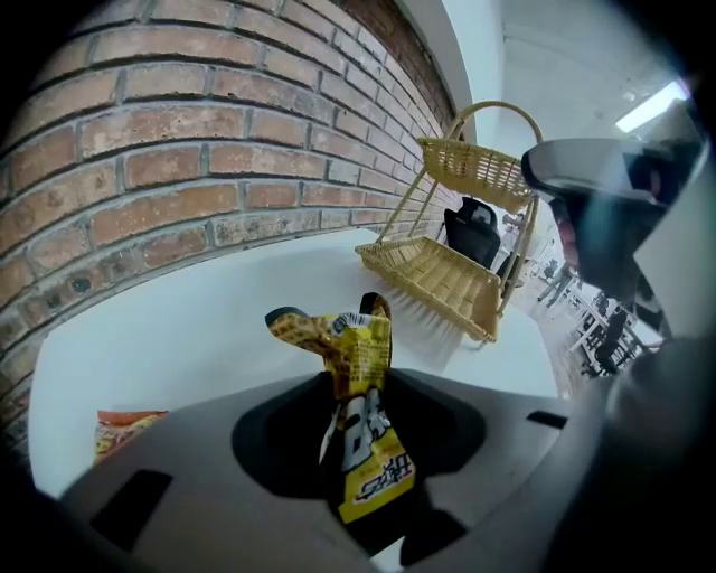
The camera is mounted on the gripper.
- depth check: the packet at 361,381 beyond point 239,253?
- No
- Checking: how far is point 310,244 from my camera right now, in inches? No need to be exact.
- Roughly 14 inches
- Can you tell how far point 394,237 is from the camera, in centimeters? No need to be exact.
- Roughly 83 centimeters
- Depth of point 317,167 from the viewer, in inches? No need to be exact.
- Roughly 12 inches
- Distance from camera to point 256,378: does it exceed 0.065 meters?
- Yes
